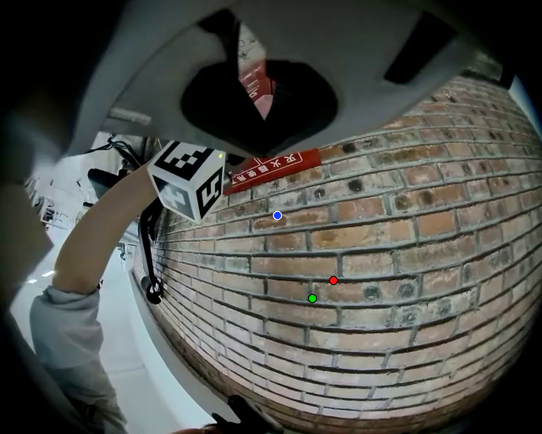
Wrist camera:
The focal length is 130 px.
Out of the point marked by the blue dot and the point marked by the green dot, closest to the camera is the point marked by the green dot.
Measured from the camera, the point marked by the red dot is 0.247 meters away.
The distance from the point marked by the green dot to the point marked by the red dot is 0.064 meters.
